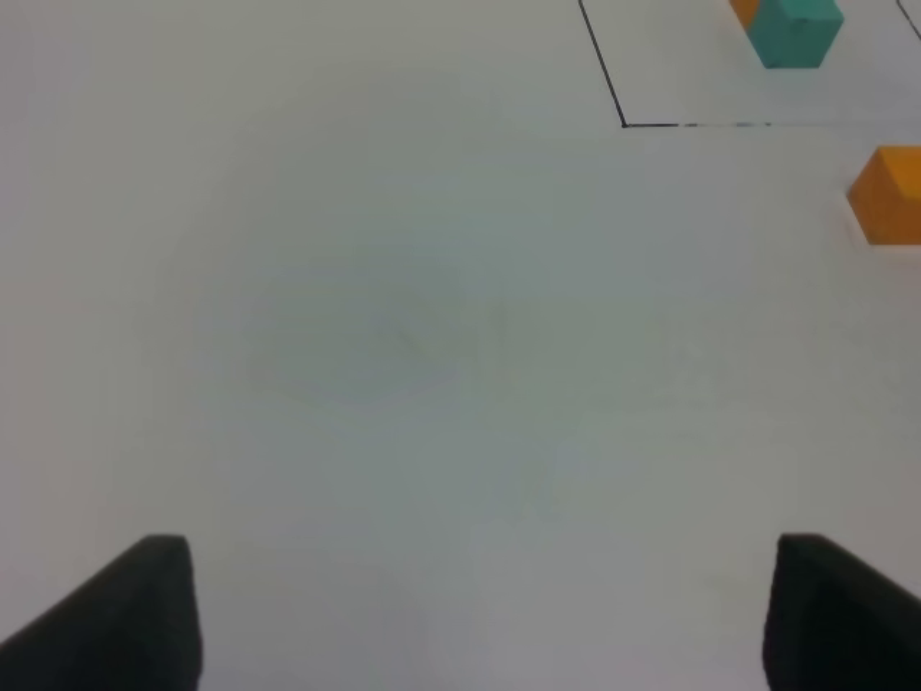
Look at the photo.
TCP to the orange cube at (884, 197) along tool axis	373 mm
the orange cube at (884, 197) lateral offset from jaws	right: 226 mm
